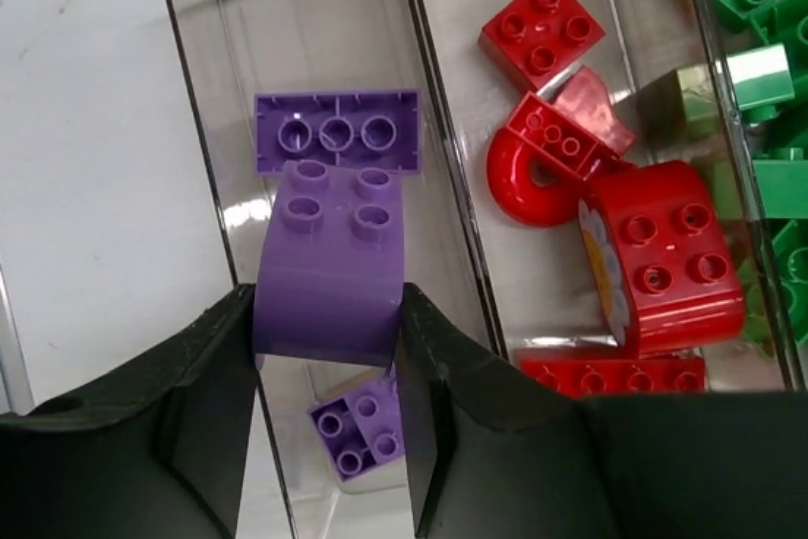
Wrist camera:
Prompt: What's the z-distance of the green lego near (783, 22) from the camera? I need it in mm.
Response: Roughly 193 millimetres

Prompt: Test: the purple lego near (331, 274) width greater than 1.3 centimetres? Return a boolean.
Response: True

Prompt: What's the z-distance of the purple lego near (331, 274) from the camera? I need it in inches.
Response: Roughly 4.9 inches

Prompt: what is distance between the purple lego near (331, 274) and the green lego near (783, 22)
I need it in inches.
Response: Roughly 7.3 inches

